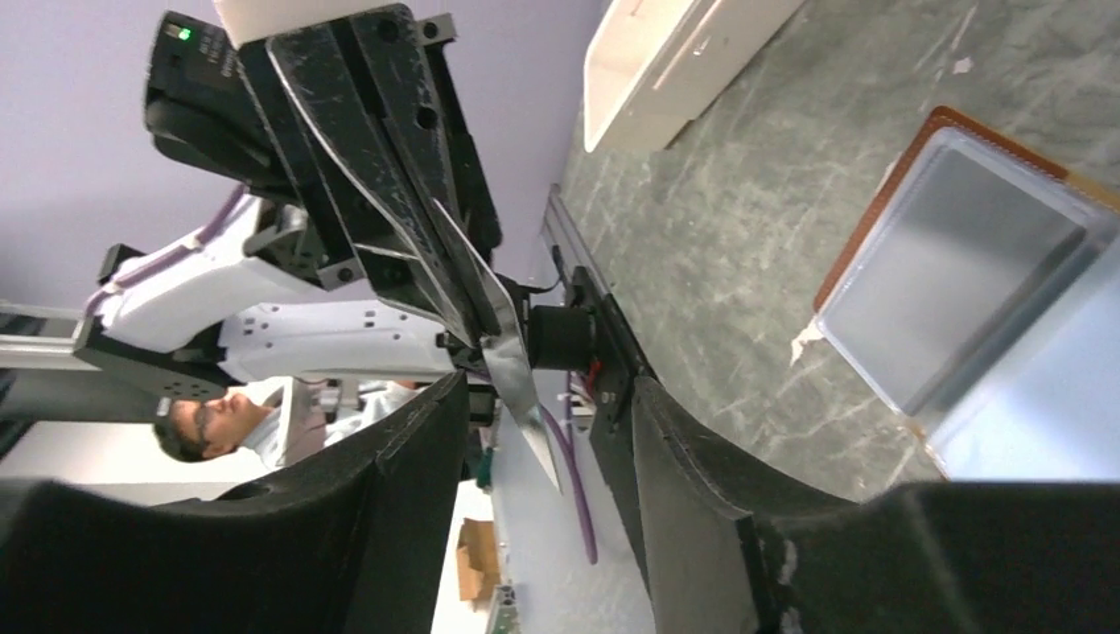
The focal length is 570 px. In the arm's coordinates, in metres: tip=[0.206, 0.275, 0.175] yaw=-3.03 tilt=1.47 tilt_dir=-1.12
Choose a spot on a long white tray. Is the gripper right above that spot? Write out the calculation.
Long white tray: pixel (661, 66)
Going straight down, the gripper lands at: (981, 417)
Error right in the image ≈ -0.110 m
Error up in the image ≈ 0.234 m
Image right, in the arm's axes = (cos(yaw), sin(yaw)) = (cos(-3.03), sin(-3.03)) = (-0.994, -0.111)
Image up, in the arm's axes = (-sin(yaw), cos(yaw)) = (0.111, -0.994)
Move = error right × image right + error up × image up = -0.110 × (-0.994, -0.111) + 0.234 × (0.111, -0.994) = (0.135, -0.220) m
Target = tip + move = (0.206, 0.275) + (0.135, -0.220) = (0.341, 0.055) m
Length of the move = √(0.135² + (-0.220)²) = 0.258 m
Lined up (within 0.02 m)? 0.258 ≥ 0.02, so no
